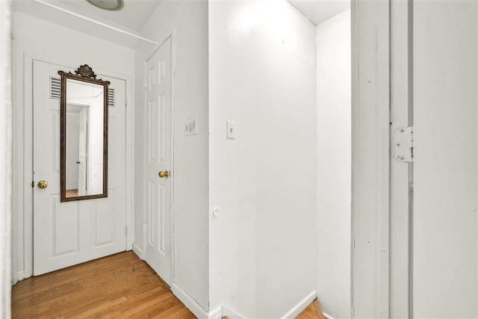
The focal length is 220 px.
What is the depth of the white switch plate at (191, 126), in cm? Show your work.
Opposite edges: (190, 117), (190, 135)
Real size ≈ 12.6 cm
Apparent size = 135 - 117 = 18 px
Distance from the camera = focal length * real size / apparent size = 220 * 12.6 / 18 = 154.0 cm
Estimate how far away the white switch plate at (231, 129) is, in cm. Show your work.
Opposite edges: (231, 121), (231, 139)
Real size ≈ 12.6 cm
Apparent size = 139 - 121 = 18 px
Distance from the camera = focal length * real size / apparent size = 220 * 12.6 / 18 = 154.0 cm
